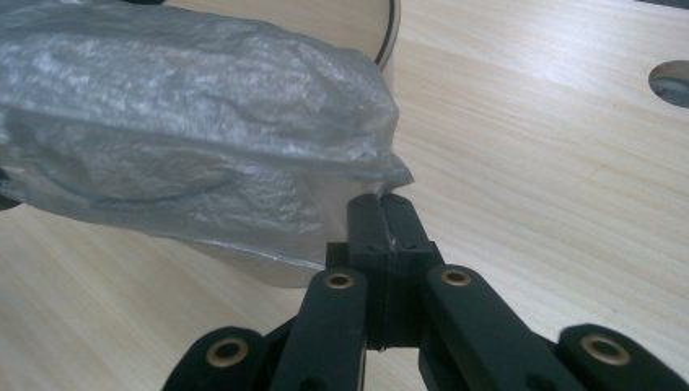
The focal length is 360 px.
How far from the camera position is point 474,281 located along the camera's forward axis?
71 millimetres

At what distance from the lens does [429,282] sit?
0.070m

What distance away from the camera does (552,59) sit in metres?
0.306

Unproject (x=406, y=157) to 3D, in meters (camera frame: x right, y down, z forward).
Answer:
(0.050, -0.031, 0.287)

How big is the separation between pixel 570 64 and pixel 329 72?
255 mm

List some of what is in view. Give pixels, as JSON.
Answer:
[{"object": "film", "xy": [373, 175]}]

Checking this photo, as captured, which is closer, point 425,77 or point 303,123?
point 303,123

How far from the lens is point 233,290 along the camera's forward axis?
0.261 m

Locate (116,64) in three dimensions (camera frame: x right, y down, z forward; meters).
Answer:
(-0.093, -0.054, 0.143)

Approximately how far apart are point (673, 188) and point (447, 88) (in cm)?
17.5

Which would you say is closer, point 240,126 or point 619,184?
point 240,126

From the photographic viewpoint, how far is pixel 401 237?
87 mm

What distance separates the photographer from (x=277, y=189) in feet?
0.449

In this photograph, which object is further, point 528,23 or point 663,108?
point 528,23

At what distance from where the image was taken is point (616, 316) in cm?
21.1

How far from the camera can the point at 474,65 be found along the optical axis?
1.044ft

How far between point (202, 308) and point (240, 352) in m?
0.229

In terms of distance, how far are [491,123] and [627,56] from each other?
0.131 metres
